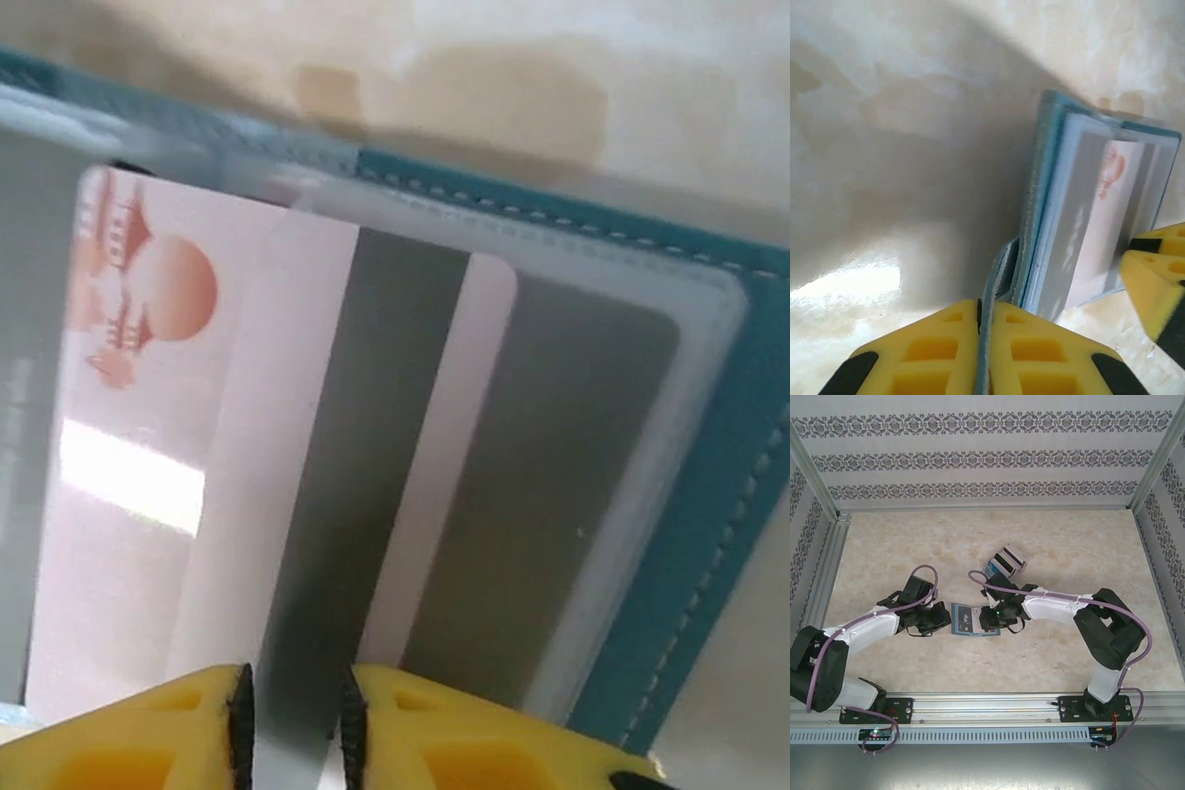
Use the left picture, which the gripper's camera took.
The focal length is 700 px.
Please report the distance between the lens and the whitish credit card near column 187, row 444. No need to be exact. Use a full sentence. The distance from the camera to the whitish credit card near column 187, row 444 is 9cm.
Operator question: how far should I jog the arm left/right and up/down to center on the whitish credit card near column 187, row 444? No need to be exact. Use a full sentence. The gripper is lined up with the whitish credit card near column 187, row 444 once it moves 1cm left and 3cm up.
